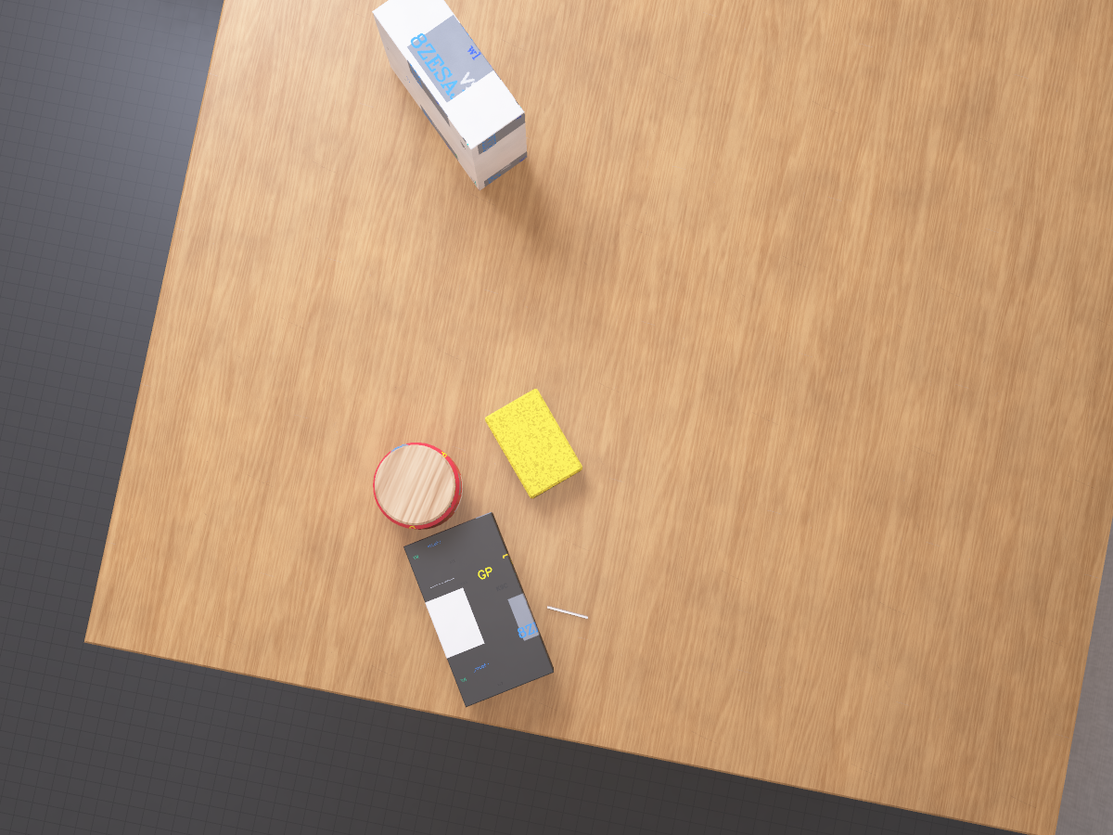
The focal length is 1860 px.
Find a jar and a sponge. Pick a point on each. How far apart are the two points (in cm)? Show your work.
Jar: pixel (417, 486), depth ≈ 177.4 cm
Sponge: pixel (533, 443), depth ≈ 184.3 cm
Difference in the image plane ≈ 11.7 cm
Depth difference = 184.3 - 177.4 = 6.9 cm
Distance = √(difference in the image plane² + depth difference²) = √(11.7² + 6.9²) = 13.6 cm
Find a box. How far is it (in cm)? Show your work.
Pixel: (479, 609)
Edge pixels: (447, 528), (510, 688)
Span in pixels = √((510 - 447)² + (688 - 528)²) = 172 px
True span ≈ 16.5 cm
Distance from the camera = focal length · true span / span in pixels = 1860 · 16.5 / 172 = 178.4 cm
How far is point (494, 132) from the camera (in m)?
1.694
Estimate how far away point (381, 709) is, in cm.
270.9
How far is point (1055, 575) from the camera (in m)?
1.867
